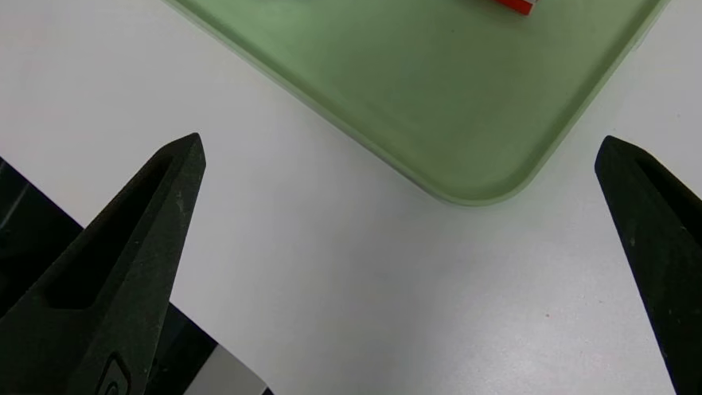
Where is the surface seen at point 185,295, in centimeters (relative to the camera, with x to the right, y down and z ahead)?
(-9.6, 5.7, 30.1)

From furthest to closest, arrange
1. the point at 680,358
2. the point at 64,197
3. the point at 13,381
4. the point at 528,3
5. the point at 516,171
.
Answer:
the point at 64,197 > the point at 516,171 > the point at 528,3 > the point at 680,358 > the point at 13,381

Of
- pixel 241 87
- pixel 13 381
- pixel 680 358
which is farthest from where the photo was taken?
pixel 241 87

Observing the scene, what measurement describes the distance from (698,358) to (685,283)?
1.2cm

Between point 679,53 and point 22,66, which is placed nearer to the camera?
point 679,53

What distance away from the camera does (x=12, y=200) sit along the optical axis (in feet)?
1.495

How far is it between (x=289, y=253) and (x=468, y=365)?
0.365 feet

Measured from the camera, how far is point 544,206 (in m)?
0.258

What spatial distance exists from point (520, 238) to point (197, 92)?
0.635ft

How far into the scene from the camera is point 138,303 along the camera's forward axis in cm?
8.6

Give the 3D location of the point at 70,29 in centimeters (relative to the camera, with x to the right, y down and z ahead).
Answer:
(-17.1, -10.2, 30.9)

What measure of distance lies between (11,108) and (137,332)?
0.305 metres

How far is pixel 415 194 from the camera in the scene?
0.271m

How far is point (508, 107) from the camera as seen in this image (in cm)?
25.7

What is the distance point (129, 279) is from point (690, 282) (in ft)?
0.297

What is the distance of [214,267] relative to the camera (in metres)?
0.297

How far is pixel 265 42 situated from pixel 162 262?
0.683 feet

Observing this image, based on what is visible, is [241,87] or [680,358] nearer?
[680,358]

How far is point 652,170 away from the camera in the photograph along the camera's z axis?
102mm

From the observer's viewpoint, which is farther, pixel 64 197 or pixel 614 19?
pixel 64 197

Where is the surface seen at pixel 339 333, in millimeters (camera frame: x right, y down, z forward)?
(-6, 73, 283)

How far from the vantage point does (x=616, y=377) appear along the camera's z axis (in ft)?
0.836

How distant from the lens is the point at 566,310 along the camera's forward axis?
25.8cm
